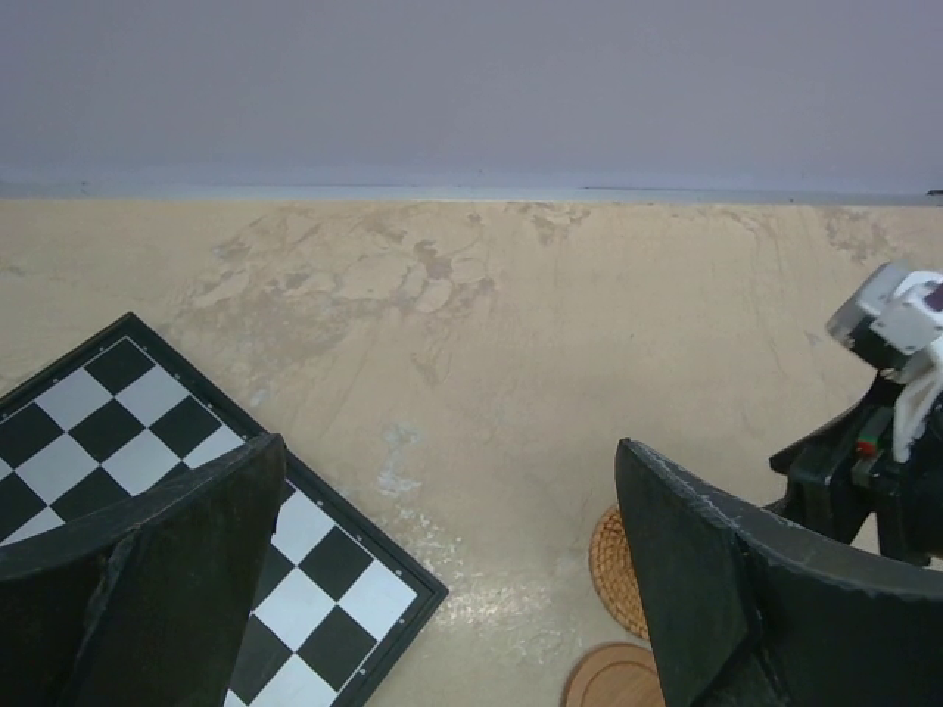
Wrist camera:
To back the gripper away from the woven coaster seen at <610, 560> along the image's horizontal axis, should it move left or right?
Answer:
left
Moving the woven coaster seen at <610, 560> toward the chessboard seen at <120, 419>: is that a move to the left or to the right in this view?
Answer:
left
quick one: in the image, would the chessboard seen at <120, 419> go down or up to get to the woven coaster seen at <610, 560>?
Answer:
down
